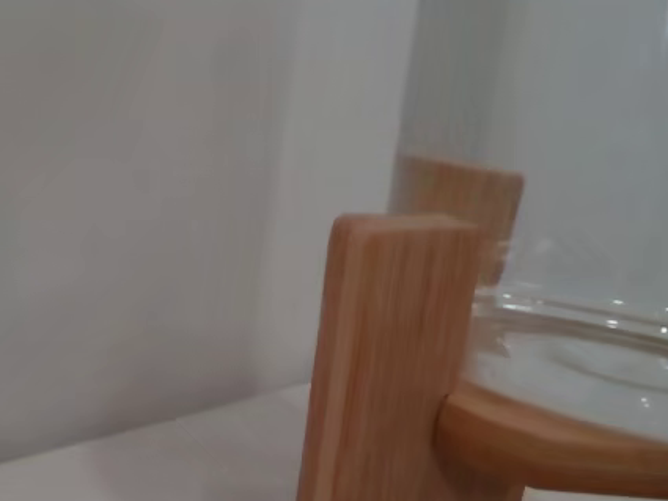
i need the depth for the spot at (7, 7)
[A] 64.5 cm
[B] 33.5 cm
B
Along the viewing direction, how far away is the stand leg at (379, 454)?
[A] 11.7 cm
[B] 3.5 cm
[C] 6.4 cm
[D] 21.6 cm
D
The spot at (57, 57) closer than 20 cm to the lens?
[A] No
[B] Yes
A
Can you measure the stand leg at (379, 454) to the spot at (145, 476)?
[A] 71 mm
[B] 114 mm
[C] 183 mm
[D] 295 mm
C
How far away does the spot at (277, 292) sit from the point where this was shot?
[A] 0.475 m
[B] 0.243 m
A
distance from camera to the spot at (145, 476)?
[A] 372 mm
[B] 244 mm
A
